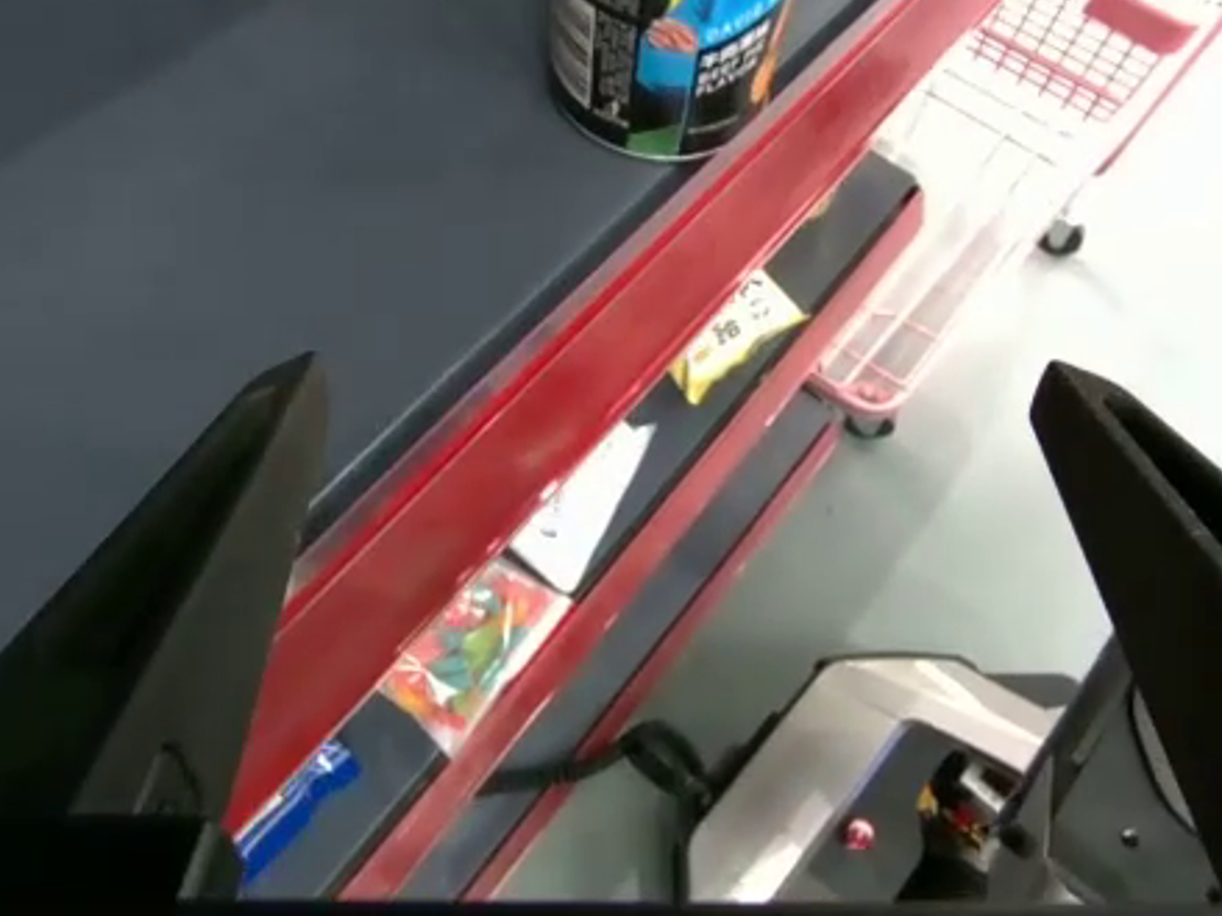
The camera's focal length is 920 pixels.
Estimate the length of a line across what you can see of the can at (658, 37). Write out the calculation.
Real size ~ 6.3 cm
Opposite edges: (549, 37), (780, 37)
Apparent size = 780 - 549 = 231 px
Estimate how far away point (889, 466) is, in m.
1.283
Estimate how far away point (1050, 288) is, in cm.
148.0
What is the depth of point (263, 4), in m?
0.278
